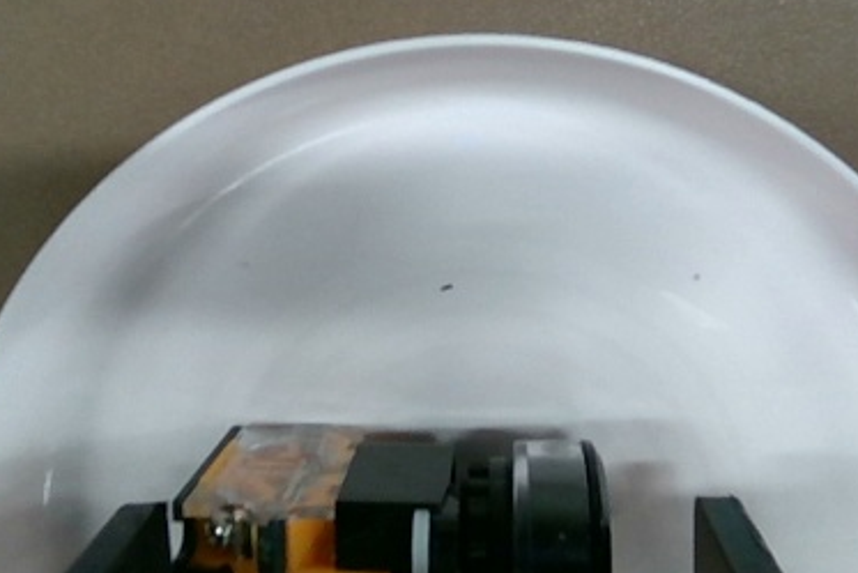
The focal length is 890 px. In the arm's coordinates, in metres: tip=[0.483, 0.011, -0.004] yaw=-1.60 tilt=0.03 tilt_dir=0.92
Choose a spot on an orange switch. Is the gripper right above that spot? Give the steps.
Orange switch: pixel (392, 558)
Spot straight below the gripper: (431, 516)
Offset right in the image ≈ -0.003 m
Offset up in the image ≈ 0.008 m, after correcting for the viewing angle (in raw pixels, the point is below the landing spot)
Image right, in the arm's axes = (cos(yaw), sin(yaw)) = (cos(-1.60), sin(-1.60)) = (-0.029, -1.000)
Image up, in the arm's axes = (-sin(yaw), cos(yaw)) = (1.000, -0.029)
Move = offset right * image right + offset up * image up = -0.003 * (-0.029, -1.000) + 0.008 * (1.000, -0.029) = (0.008, 0.003) m
New position = tip + move = (0.483, 0.011) + (0.008, 0.003) = (0.491, 0.014) m
Distance to move = sqrt(0.008^2 + 0.003^2) = 0.009 m
Lined up (within 0.02 m)? 0.009 < 0.02, so yes
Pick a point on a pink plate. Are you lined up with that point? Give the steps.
Pink plate: pixel (486, 210)
Spot straight below the gripper: (431, 516)
Offset right in the image ≈ 0.010 m
Offset up in the image ≈ 0.056 m
Image right, in the arm's axes = (cos(yaw), sin(yaw)) = (cos(-1.60), sin(-1.60)) = (-0.029, -1.000)
Image up, in the arm's axes = (-sin(yaw), cos(yaw)) = (1.000, -0.029)
Move = offset right * image right + offset up * image up = 0.010 * (-0.029, -1.000) + 0.056 * (1.000, -0.029) = (0.056, -0.012) m
New position = tip + move = (0.483, 0.011) + (0.056, -0.012) = (0.539, -0.001) m
Distance to move = sqrt(0.056^2 + (-0.012)^2) = 0.057 m
Lined up (within 0.02 m)? 0.057 >= 0.02, so no
